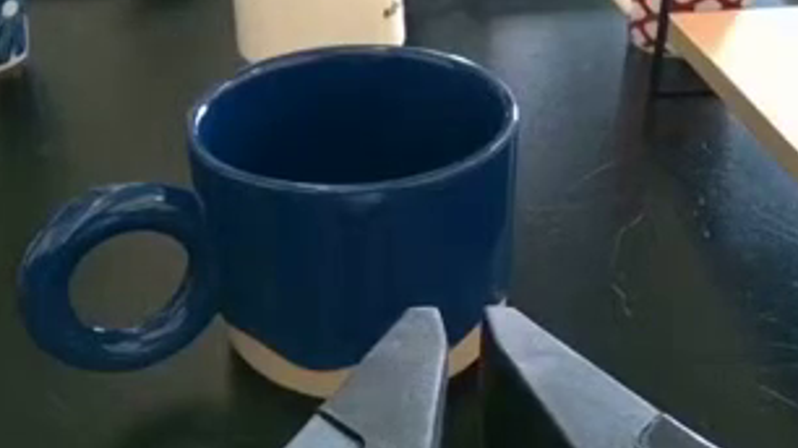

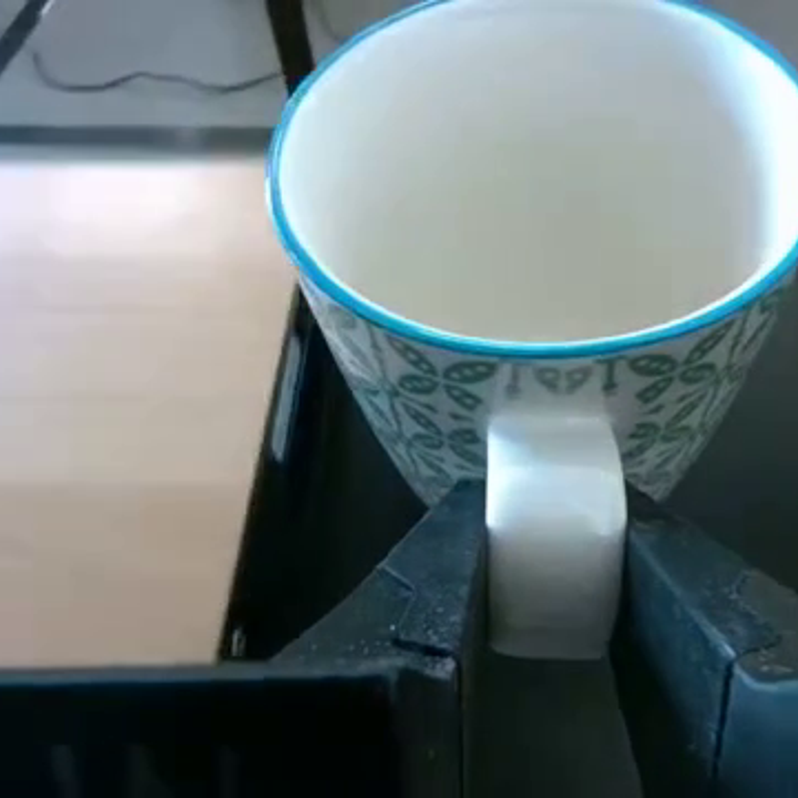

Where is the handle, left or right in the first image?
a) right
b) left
b

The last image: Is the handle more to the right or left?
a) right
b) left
a

